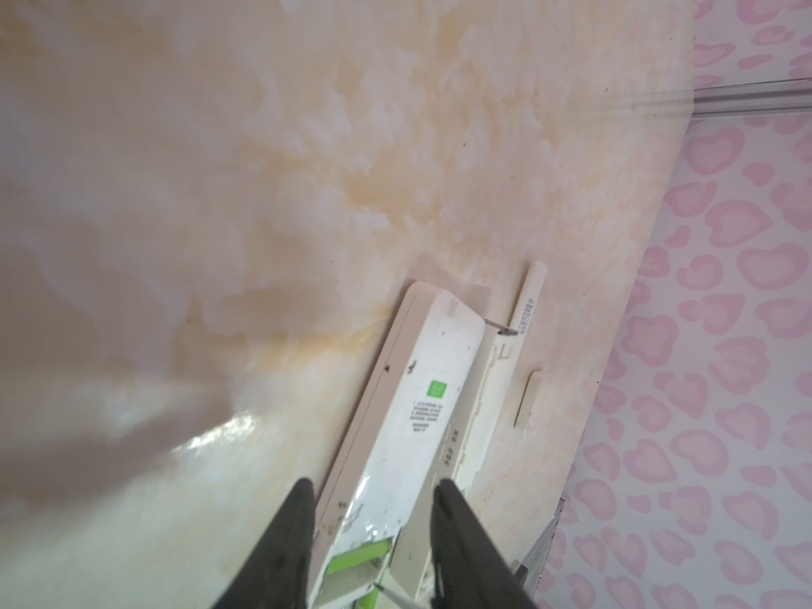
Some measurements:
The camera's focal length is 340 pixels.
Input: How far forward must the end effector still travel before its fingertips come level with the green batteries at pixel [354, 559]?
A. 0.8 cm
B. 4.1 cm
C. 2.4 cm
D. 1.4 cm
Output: C. 2.4 cm
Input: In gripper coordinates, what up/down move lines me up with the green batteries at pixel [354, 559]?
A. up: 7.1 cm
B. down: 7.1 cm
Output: B. down: 7.1 cm
